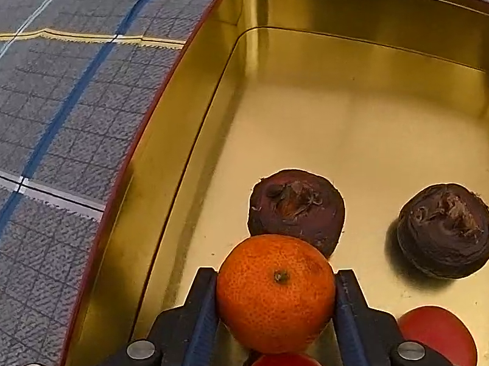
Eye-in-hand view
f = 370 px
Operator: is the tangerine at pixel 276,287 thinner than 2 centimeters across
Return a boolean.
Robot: false
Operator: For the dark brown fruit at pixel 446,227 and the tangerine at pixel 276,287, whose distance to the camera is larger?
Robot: The dark brown fruit is deeper.
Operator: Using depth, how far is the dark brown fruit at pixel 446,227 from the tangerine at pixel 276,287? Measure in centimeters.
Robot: About 6.7 centimeters apart.
